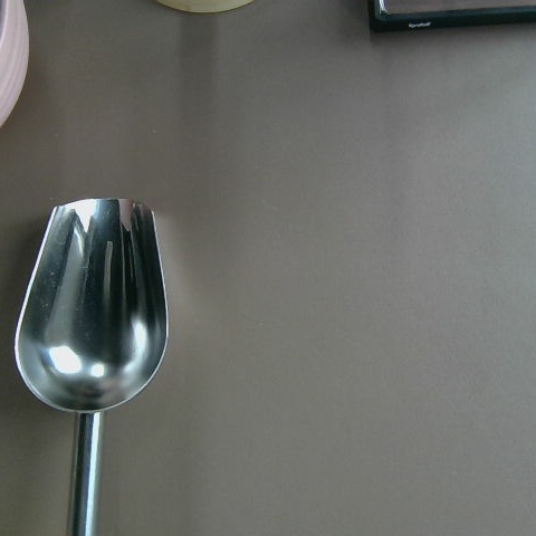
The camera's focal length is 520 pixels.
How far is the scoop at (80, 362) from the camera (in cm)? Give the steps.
Real size: about 9.1 cm
Edge pixels: (14, 345), (149, 381)
Size in the image = sqrt((149 - 14)^2 + (381 - 345)^2) = 140 px
Depth = focal length * real size / size in the image = 520 * 9.1 / 140 = 33.8 cm
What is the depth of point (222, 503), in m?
0.368
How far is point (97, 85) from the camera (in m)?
0.385
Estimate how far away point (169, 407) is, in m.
0.372
